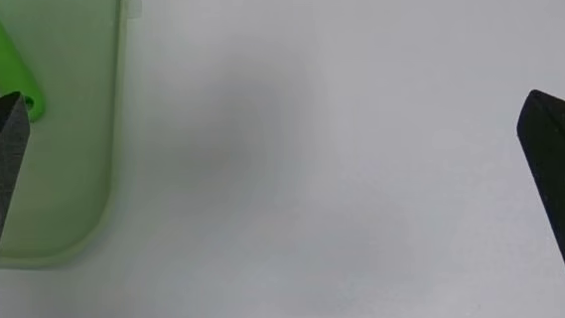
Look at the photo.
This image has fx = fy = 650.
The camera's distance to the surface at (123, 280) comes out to 27 cm.
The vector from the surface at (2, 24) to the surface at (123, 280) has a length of 13 cm.
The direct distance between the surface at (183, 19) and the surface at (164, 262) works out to 11 cm.
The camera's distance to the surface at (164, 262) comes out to 27 cm.
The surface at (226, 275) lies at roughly 27 cm from the camera.
